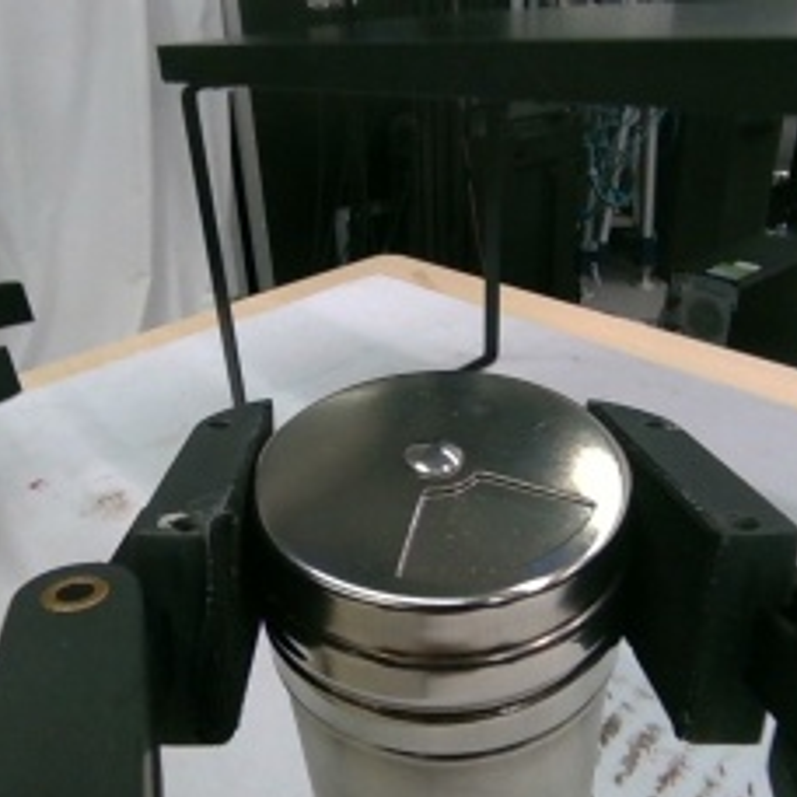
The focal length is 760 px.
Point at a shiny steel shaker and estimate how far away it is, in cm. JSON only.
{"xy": [445, 477], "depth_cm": 8.3}
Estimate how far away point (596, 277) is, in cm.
244.9
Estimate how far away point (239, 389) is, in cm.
38.7
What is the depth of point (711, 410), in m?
0.446
